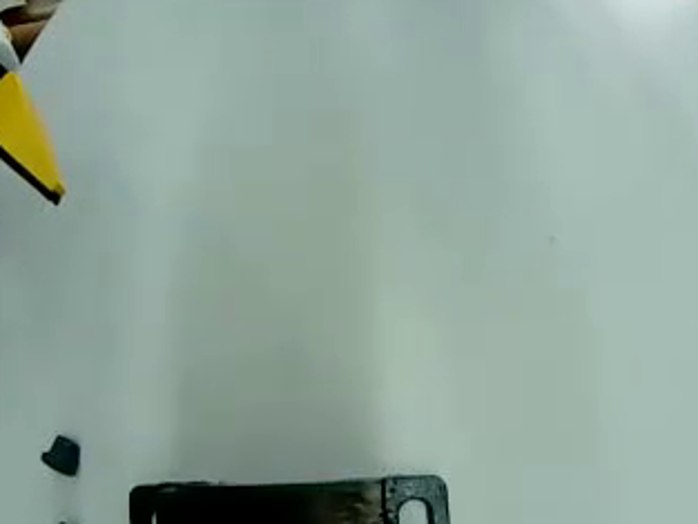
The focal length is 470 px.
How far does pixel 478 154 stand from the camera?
0.875 feet

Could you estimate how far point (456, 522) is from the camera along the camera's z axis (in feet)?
0.577

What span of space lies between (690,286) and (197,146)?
1.000 feet

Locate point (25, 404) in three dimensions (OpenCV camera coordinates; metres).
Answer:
(-0.170, 0.065, 0.198)

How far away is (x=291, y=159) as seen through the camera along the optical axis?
263 millimetres

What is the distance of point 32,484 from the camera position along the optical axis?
0.179m

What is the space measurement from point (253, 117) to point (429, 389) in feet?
0.625

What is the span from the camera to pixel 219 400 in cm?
20.1

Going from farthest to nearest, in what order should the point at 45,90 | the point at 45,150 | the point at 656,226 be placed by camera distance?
1. the point at 45,90
2. the point at 656,226
3. the point at 45,150

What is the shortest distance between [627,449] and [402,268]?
0.144 meters

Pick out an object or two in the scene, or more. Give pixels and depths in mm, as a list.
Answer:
- vise (279,511): 140 mm

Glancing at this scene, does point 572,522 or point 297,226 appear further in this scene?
point 297,226

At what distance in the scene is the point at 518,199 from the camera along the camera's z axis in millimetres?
252

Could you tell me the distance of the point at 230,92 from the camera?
0.291 metres

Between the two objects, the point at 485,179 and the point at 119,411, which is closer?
the point at 119,411

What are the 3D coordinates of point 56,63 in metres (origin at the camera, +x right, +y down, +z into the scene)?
(-0.246, -0.184, 0.327)

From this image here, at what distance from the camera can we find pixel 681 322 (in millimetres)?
220

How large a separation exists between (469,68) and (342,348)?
0.217 meters
